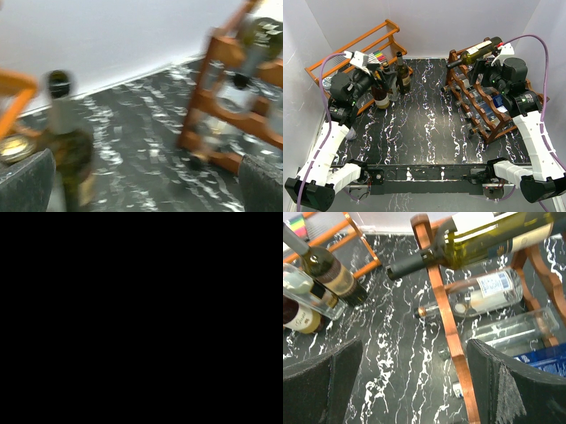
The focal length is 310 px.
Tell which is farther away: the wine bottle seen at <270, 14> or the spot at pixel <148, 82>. spot at pixel <148, 82>
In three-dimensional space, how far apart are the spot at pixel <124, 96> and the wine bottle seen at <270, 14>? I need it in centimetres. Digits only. 37.8
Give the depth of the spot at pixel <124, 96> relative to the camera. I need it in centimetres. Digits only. 74.0
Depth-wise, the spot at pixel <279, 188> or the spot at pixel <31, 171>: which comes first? spot at pixel <279, 188>
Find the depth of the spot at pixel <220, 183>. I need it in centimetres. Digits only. 59.0
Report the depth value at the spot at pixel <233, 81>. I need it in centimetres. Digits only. 42.5
